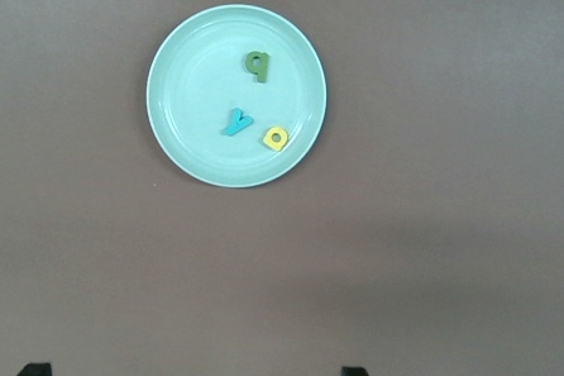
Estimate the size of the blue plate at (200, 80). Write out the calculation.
Physical span ≈ 19.9 cm
Edges: (236, 5), (236, 186)
Span in pixels = 186 − 5 = 181 px
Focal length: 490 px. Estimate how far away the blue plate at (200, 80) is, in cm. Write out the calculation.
Distance from the camera = focal length × physical span / span in pixels = 490 × 19.9 / 181 = 53.9 cm
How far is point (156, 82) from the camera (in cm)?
54.0
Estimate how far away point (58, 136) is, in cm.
57.5
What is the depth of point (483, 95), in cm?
56.7
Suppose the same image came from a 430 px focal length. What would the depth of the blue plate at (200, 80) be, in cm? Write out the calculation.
Distance from the camera = focal length × physical span / span in pixels = 430 × 19.9 / 181 = 47.3 cm
